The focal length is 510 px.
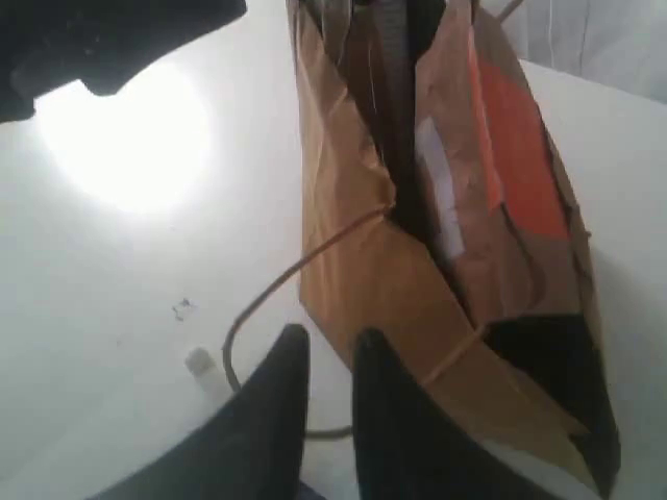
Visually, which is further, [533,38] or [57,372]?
[533,38]

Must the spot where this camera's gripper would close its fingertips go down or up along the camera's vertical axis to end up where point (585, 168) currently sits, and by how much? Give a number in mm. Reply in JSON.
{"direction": "up", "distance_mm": 85}

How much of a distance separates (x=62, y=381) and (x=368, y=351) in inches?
18.65

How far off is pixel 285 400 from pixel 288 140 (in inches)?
21.84

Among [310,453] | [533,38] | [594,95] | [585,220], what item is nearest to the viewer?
[310,453]

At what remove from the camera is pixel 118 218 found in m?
0.61

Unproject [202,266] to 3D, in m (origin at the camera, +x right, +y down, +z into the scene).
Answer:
(-0.132, 0.040, 0.526)

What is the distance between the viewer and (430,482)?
0.207 ft

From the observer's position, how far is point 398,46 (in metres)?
0.24

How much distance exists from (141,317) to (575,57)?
594 millimetres

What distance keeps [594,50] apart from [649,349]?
0.41 meters

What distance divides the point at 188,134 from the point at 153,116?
0.09m

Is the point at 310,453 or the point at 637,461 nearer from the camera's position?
the point at 637,461

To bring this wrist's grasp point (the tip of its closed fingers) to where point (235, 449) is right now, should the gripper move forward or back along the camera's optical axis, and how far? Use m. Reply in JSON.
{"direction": "back", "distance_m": 0.051}

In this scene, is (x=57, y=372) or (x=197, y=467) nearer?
(x=197, y=467)

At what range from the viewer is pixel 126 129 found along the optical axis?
2.440 feet

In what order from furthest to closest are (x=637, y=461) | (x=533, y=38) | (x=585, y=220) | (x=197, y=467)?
(x=533, y=38), (x=585, y=220), (x=637, y=461), (x=197, y=467)

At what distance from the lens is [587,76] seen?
65.2 cm

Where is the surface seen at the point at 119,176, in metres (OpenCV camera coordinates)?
(-0.276, -0.066, 0.671)

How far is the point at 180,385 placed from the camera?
44.3 cm

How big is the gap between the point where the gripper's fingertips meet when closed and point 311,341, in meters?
0.32

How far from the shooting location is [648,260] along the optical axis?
393mm

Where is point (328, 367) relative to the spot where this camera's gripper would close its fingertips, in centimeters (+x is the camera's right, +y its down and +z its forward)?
(-0.2, 8.0, 29.2)

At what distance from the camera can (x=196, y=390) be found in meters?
0.44

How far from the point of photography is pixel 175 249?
1.816ft

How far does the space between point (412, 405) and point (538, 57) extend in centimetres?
71.4

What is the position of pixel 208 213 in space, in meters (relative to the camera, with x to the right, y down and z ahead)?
(-0.138, -0.016, 0.576)
